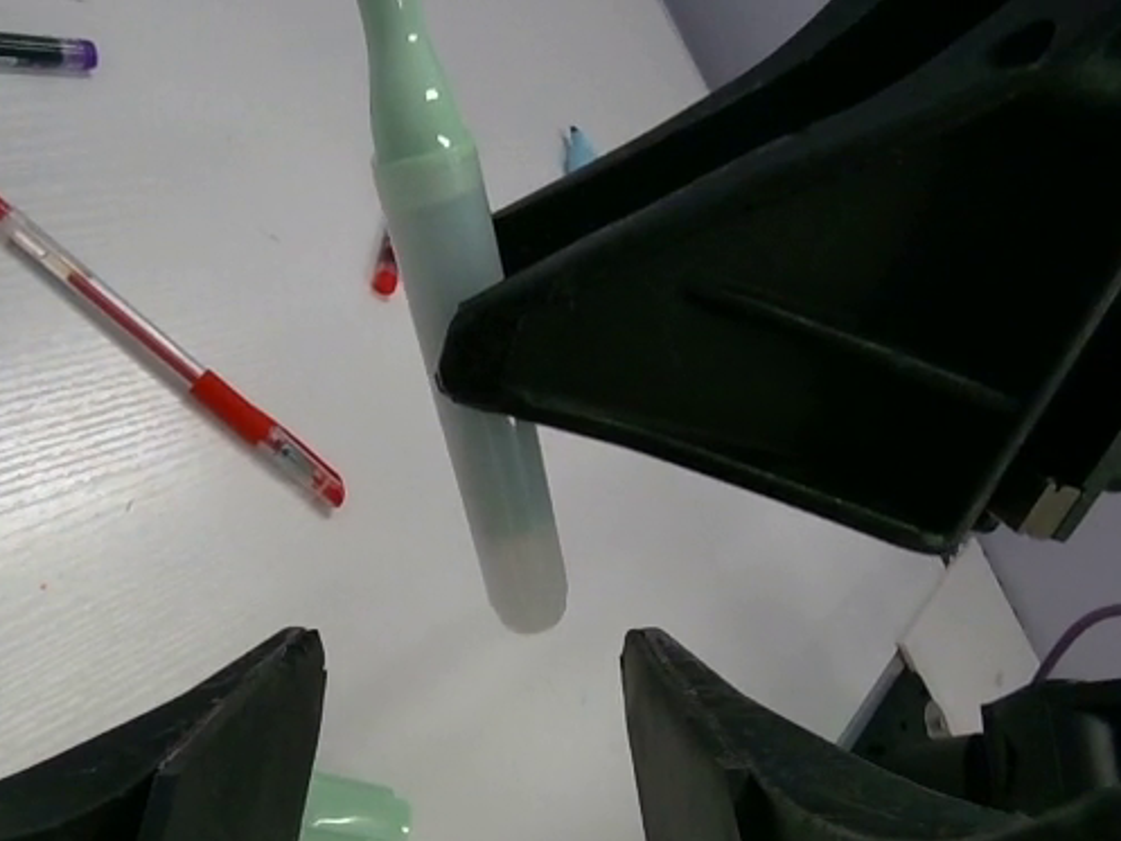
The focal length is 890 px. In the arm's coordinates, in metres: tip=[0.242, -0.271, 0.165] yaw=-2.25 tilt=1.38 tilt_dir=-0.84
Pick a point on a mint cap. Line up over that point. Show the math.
Mint cap: pixel (357, 815)
Where the gripper would land: (159, 776)
Error right in the picture ≈ 0.061 m
Error up in the picture ≈ -0.007 m
Picture right, in the arm's axes = (cos(yaw), sin(yaw)) = (cos(-2.25), sin(-2.25)) = (-0.628, -0.778)
Picture up, in the arm's axes = (-sin(yaw), cos(yaw)) = (0.778, -0.628)
Move = error right * picture right + error up * picture up = 0.061 * (-0.628, -0.778) + (-0.007) * (0.778, -0.628) = (-0.044, -0.043) m
New position = tip + move = (0.242, -0.271) + (-0.044, -0.043) = (0.198, -0.314) m
Length of the move = sqrt((-0.044)^2 + (-0.043)^2) = 0.062 m
Already lined up (within 0.02 m)? 0.062 >= 0.02, so no
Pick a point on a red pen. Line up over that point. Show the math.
Red pen: pixel (161, 350)
Where the gripper would land: (159, 776)
Error right in the picture ≈ -0.025 m
Error up in the picture ≈ 0.137 m
Picture right, in the arm's axes = (cos(yaw), sin(yaw)) = (cos(-2.25), sin(-2.25)) = (-0.628, -0.778)
Picture up, in the arm's axes = (-sin(yaw), cos(yaw)) = (0.778, -0.628)
Move = error right * picture right + error up * picture up = -0.025 * (-0.628, -0.778) + 0.137 * (0.778, -0.628) = (0.122, -0.067) m
New position = tip + move = (0.242, -0.271) + (0.122, -0.067) = (0.364, -0.338) m
Length of the move = sqrt(0.122^2 + (-0.067)^2) = 0.139 m
Already lined up (within 0.02 m)? 0.139 >= 0.02, so no
